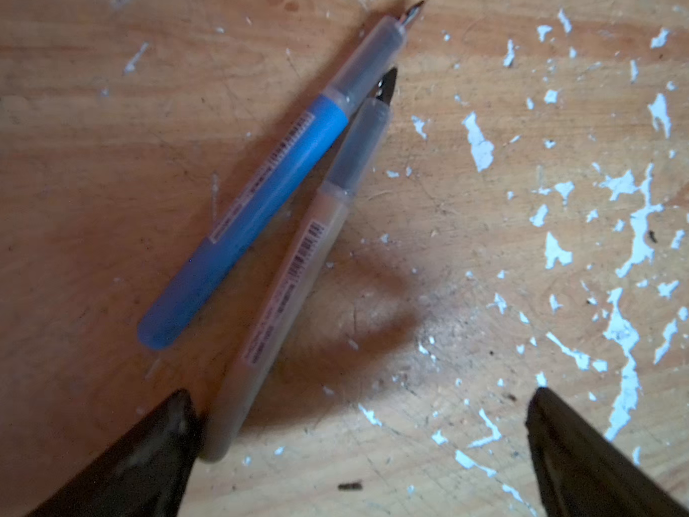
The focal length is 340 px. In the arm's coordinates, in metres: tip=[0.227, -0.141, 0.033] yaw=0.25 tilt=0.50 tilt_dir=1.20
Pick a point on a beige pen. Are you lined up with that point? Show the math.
Beige pen: at (284, 299)
Where the gripper would land: (335, 369)
Gap right in the image ~ -0.017 m
Gap up in the image ~ 0.027 m
Image right, in the arm's axes = (cos(yaw), sin(yaw)) = (cos(0.25), sin(0.25)) = (0.969, 0.247)
Image up, in the arm's axes = (-sin(yaw), cos(yaw)) = (-0.247, 0.969)
Move = gap right * image right + gap up * image up = -0.017 * (0.969, 0.247) + 0.027 * (-0.247, 0.969) = (-0.023, 0.022) m
Goal = tip + move = (0.227, -0.141) + (-0.023, 0.022) = (0.204, -0.119) m
Length of the move = sqrt((-0.023)**2 + 0.022**2) = 0.032 m
Lined up (within 0.02 m)? 0.032 >= 0.02, so no
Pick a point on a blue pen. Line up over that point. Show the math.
Blue pen: at (254, 216)
Where the gripper would land: (335, 369)
Gap right in the image ~ -0.025 m
Gap up in the image ~ 0.050 m
Image right, in the arm's axes = (cos(yaw), sin(yaw)) = (cos(0.25), sin(0.25)) = (0.969, 0.247)
Image up, in the arm's axes = (-sin(yaw), cos(yaw)) = (-0.247, 0.969)
Move = gap right * image right + gap up * image up = -0.025 * (0.969, 0.247) + 0.050 * (-0.247, 0.969) = (-0.037, 0.042) m
Goal = tip + move = (0.227, -0.141) + (-0.037, 0.042) = (0.190, -0.099) m
Length of the move = sqrt((-0.037)**2 + 0.042**2) = 0.056 m
Already lined up (within 0.02 m)? 0.056 >= 0.02, so no
